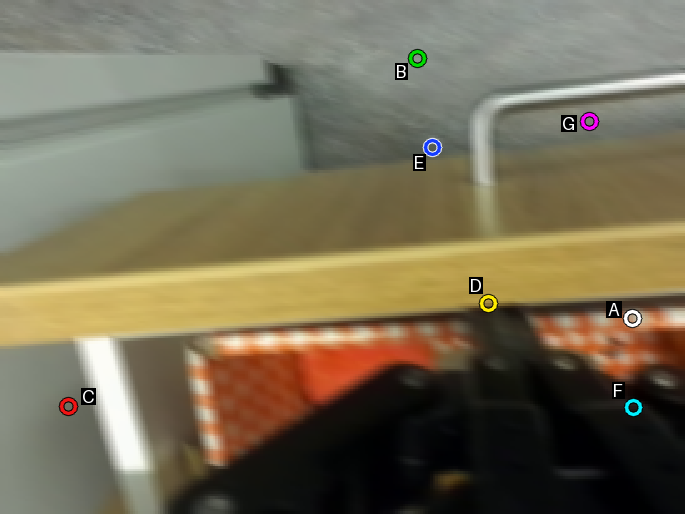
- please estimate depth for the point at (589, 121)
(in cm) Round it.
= 94
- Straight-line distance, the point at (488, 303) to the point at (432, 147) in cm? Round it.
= 88
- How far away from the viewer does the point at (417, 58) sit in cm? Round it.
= 96
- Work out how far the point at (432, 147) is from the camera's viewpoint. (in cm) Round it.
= 100
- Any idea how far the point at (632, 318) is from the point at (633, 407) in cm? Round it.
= 8
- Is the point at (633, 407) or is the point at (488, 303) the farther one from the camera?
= point at (488, 303)
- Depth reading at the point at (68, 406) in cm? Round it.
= 36
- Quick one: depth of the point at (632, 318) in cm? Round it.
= 17
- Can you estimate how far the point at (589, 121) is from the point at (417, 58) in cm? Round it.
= 30
